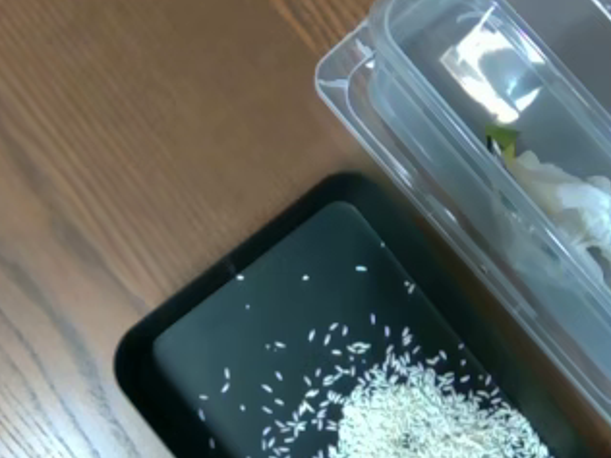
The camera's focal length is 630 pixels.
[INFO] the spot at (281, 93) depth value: 0.416 metres.
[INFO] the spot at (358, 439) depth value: 0.382 metres.
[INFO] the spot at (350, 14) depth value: 0.430 metres.
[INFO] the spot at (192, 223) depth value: 0.398 metres.
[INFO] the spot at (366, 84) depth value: 0.422 metres.
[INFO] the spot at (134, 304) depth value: 0.386 metres.
